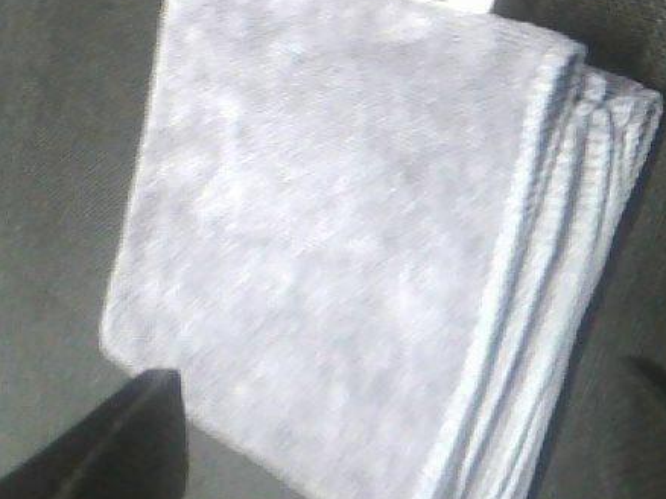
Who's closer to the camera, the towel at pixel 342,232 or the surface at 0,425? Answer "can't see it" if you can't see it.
The towel at pixel 342,232 is closer to the camera.
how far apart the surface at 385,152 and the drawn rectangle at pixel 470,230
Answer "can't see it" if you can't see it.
can't see it
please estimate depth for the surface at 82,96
Roughly 337 millimeters.
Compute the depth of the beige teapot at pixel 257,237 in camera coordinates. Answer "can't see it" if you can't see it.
can't see it
